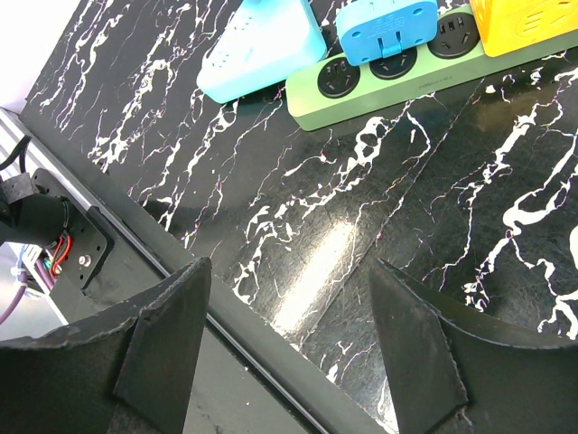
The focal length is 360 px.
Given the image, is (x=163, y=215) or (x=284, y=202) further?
(x=163, y=215)

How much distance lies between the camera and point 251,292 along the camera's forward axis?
322mm

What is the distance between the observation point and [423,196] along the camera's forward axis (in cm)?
27.5

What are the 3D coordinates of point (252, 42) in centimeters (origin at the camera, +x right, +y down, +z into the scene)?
(-3.7, -16.4, 32.4)

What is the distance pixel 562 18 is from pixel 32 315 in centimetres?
60.2

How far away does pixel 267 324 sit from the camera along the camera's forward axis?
0.31m

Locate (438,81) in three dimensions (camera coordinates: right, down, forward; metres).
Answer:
(0.113, -0.108, 0.273)

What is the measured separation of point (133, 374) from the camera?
0.255 ft

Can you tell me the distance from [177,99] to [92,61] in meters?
0.19

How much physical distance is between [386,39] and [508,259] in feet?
0.57

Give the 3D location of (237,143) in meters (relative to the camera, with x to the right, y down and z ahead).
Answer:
(-0.057, -0.079, 0.361)

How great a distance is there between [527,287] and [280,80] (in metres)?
0.26

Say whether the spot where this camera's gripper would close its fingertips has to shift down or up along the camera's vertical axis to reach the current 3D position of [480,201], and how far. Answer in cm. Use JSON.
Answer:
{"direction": "up", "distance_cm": 3.4}

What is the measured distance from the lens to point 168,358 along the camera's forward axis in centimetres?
9.9

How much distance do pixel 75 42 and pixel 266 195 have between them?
435 mm

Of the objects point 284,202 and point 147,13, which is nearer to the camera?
point 284,202

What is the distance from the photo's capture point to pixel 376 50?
0.843ft

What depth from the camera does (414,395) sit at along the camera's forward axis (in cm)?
9.4

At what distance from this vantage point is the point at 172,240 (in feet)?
1.24

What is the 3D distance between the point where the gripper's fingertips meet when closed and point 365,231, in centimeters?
15.3

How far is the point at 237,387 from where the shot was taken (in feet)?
1.01

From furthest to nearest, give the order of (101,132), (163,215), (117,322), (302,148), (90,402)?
1. (101,132)
2. (163,215)
3. (302,148)
4. (117,322)
5. (90,402)

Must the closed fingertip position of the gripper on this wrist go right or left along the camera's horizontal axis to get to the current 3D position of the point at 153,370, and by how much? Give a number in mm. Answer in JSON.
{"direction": "left", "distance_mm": 33}

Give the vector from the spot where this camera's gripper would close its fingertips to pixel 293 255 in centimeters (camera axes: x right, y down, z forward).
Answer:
(0.2, 1.1, 16.2)

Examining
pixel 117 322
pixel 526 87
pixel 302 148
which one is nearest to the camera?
pixel 117 322

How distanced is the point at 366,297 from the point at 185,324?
0.19 meters
